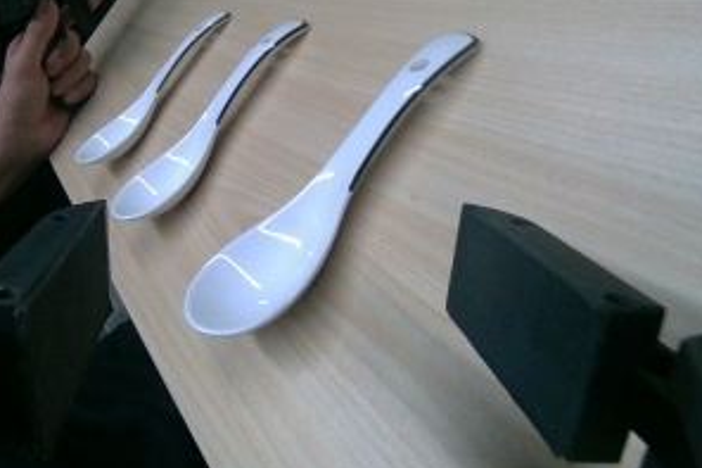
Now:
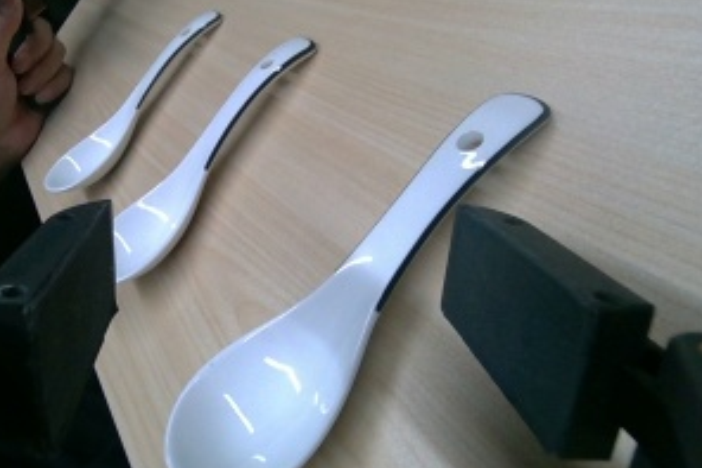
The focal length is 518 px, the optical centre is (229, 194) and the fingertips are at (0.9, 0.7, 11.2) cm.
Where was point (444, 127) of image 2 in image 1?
[403, 66]
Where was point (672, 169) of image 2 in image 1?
[580, 69]
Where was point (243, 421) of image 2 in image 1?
[250, 282]
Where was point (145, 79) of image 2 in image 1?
[164, 69]
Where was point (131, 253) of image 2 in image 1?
[157, 195]
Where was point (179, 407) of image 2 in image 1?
[195, 284]
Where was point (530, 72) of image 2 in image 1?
[467, 18]
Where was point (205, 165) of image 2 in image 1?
[215, 120]
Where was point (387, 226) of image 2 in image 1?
[353, 139]
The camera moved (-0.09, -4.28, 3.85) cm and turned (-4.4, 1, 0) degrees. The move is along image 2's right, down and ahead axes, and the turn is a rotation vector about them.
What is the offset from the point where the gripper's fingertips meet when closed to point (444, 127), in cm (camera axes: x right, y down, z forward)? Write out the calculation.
In image 1: (403, 66)
Lens distortion: small
Corrected for the turn = (403, 66) rotated by (4.4, -1, 0) degrees = (397, 24)
Parallax in y = 24 − 127 = -103 px
Pixels from centre = 24 − 194 = -170 px
Depth = (focal length × move down − pixels from centre × move ahead) ÷ parallax = (518 × (-4.28) − (-170) × 3.85) ÷ (-103) = (-2217.04 − (-654.5)) ÷ (-103) = -1562.54 ÷ (-103) = 15.2 cm
Right of the camera = (x − centre x) × depth ÷ focal length = (444 − 229) × 15.2 ÷ 518 = 6.3 cm
Down from the camera = (y − centre y) × depth ÷ focal length = (127 − 194) × 15.2 ÷ 518 = -2.0 cm
From the fingertips = (right, down, depth) − fingertips = (6.3, -2.0, 15.2) − (0.9, 0.7, 11.2) = (5.4, -2.7, 4.0) cm
If I closed now, would that point be between the fingertips? no
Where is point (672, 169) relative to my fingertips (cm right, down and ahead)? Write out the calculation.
In image 1: (580, 69)
Lens distortion: small
Corrected for the turn = (580, 69) rotated by (4.4, -1, 0) degrees = (574, 28)
Parallax in y = 28 − 169 = -141 px
Pixels from centre = 28 − 194 = -166 px
Depth = (focal length × move down − pixels from centre × move ahead) ÷ parallax = (518 × (-4.28) − (-166) × 3.85) ÷ (-141) = (-2217.04 − (-639.1)) ÷ (-141) = -1577.94 ÷ (-141) = 11.2 cm
Right of the camera = (x − centre x) × depth ÷ focal length = (672 − 229) × 11.2 ÷ 518 = 9.6 cm
Down from the camera = (y − centre y) × depth ÷ focal length = (169 − 194) × 11.2 ÷ 518 = -0.5 cm
From the fingertips = (right, down, depth) − fingertips = (9.6, -0.5, 11.2) − (0.9, 0.7, 11.2) = (8.7, -1.2, 0.0) cm
If I closed now, would that point be between the fingertips? no
